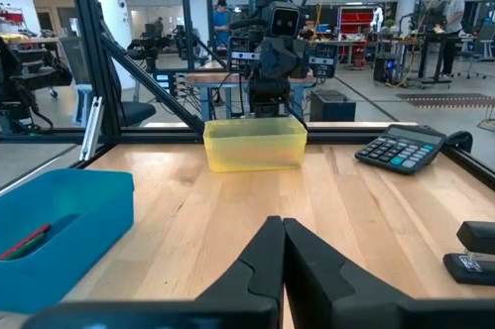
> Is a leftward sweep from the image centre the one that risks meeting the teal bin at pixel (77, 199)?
yes
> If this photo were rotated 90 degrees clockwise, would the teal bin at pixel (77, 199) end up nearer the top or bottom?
top
